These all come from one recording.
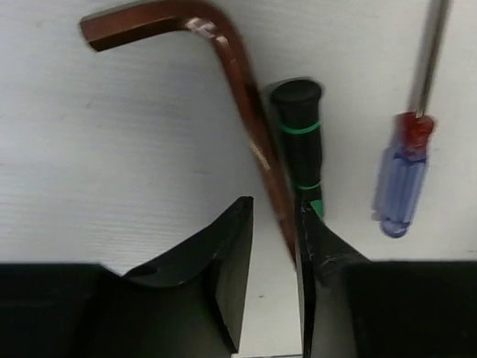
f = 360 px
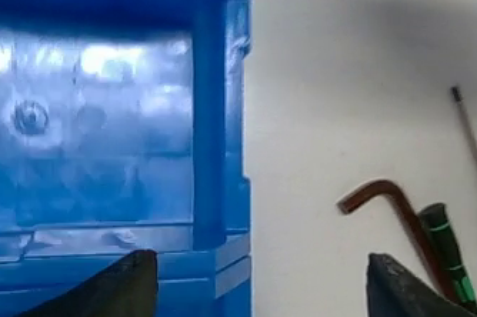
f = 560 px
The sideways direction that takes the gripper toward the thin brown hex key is right.
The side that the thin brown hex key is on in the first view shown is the left.
